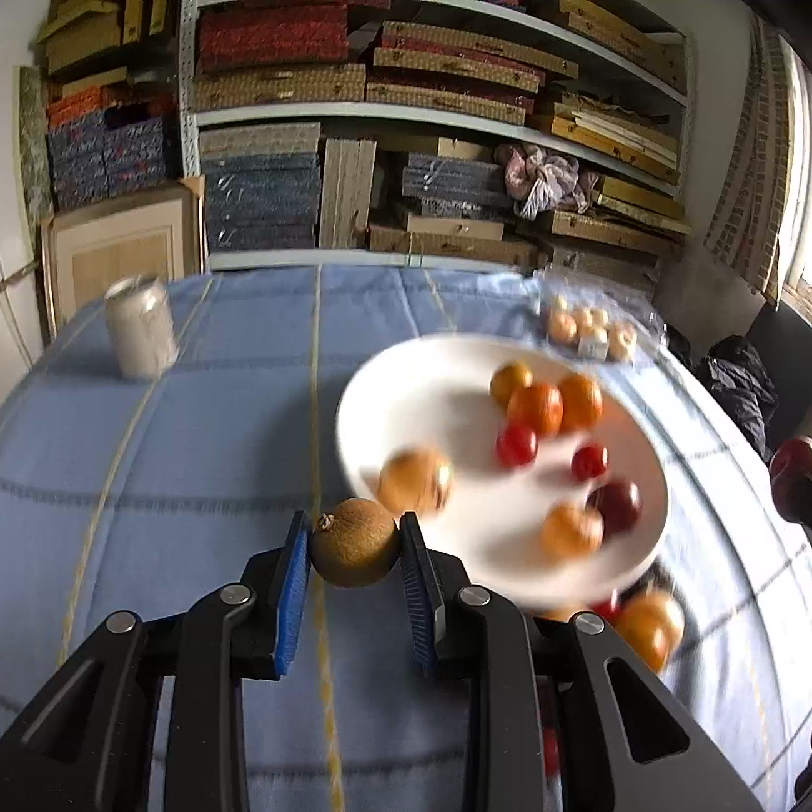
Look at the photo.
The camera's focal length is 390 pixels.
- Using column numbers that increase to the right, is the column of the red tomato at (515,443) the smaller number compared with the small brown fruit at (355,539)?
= no
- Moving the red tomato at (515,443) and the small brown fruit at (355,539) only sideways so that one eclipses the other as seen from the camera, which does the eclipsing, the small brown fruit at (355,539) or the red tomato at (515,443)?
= the small brown fruit
